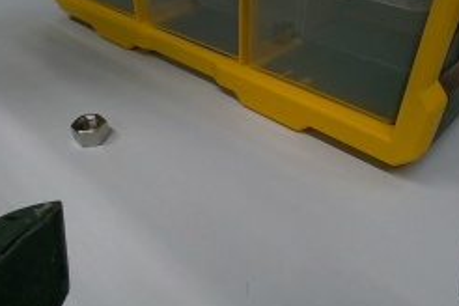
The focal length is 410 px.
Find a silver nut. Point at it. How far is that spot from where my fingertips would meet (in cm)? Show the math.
Where the fingertips would meet: pixel (255, 208), depth ≈ 11.2 cm
Silver nut: pixel (90, 127), depth ≈ 27.2 cm
Ahead = object depth - fingertip depth = 27.2 - 11.2 = 16.0 cm
Right of the fingertips ≈ -9.8 cm
Down from the fingertips ≈ -4.5 cm
Distance = sqrt(ahead^2 + right^2 + down^2) = sqrt(16.0^2 + (-9.8)^2 + (-4.5)^2) = 19.3 cm
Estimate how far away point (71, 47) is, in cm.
38.2
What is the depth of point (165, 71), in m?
0.338
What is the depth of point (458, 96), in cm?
22.0
